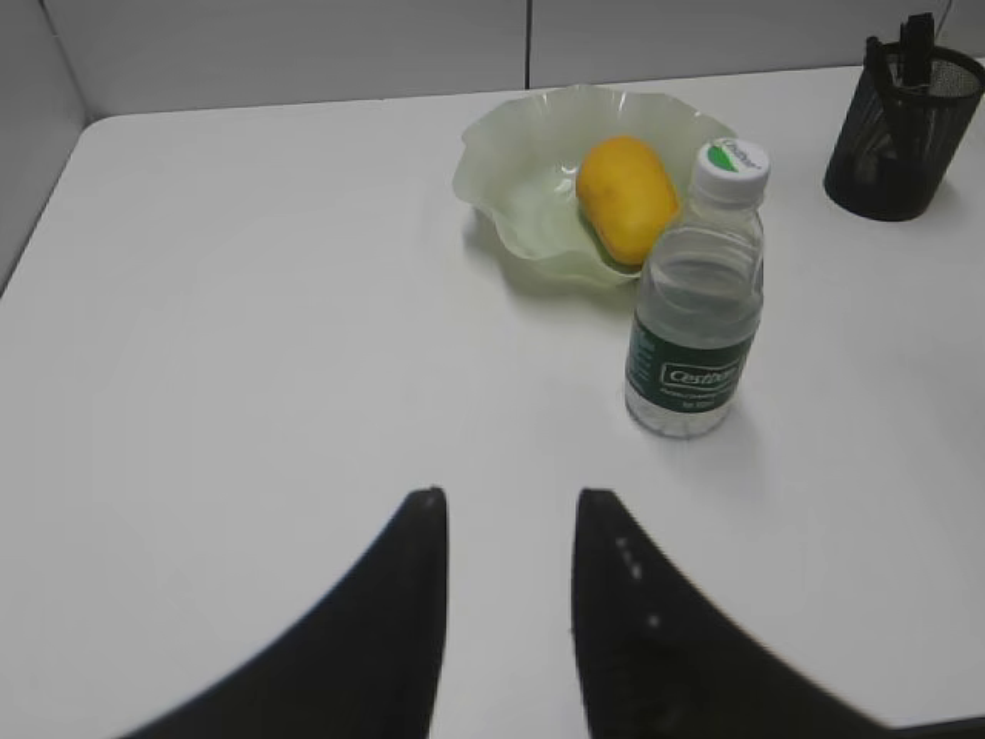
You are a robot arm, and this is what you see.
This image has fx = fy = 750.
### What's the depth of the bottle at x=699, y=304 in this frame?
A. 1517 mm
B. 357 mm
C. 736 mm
B.

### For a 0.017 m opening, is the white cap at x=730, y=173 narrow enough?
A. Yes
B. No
B.

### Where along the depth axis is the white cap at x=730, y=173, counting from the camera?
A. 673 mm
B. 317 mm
B.

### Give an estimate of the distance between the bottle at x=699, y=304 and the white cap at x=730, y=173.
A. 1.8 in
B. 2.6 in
B.

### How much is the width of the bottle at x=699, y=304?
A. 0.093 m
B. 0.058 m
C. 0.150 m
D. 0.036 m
B.

